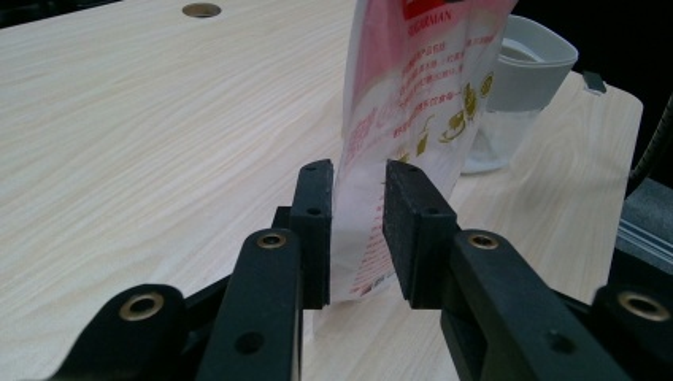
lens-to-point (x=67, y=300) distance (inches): 7.4
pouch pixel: (x=411, y=102)
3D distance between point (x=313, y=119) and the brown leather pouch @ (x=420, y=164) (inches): not in this picture
